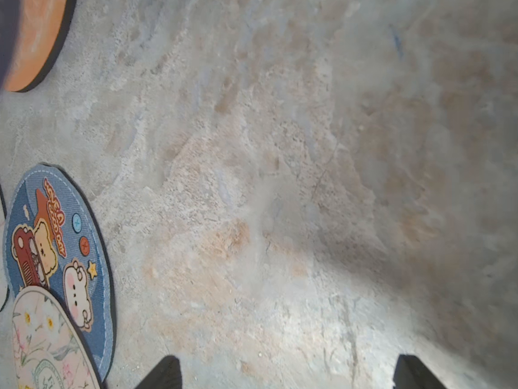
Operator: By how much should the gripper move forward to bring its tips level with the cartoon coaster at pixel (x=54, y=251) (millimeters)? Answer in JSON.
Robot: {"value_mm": 141}
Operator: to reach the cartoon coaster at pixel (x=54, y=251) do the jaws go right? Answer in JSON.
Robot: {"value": false}
